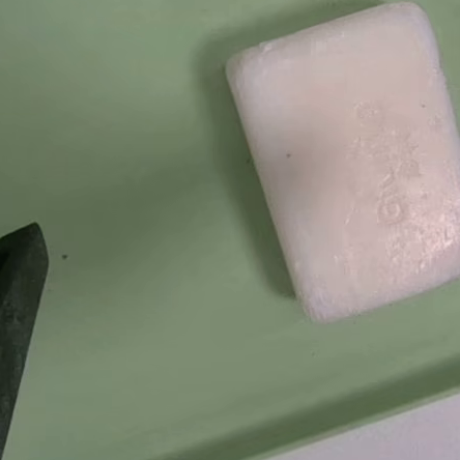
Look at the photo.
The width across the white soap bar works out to 5.9 centimeters.
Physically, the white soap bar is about 8.4 centimeters in length.
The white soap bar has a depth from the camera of 19.4 centimeters.
